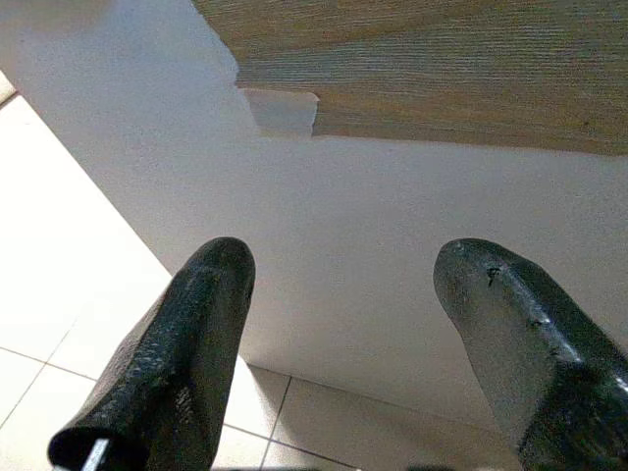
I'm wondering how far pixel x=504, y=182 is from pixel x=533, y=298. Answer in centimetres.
16.0 centimetres

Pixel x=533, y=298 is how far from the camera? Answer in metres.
0.068 metres

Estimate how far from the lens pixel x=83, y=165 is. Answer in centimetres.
37.4 centimetres

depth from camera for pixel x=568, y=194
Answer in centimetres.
20.2 centimetres

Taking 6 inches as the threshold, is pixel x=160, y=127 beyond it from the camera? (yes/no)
Yes

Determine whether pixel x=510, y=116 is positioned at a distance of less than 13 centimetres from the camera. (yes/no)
No

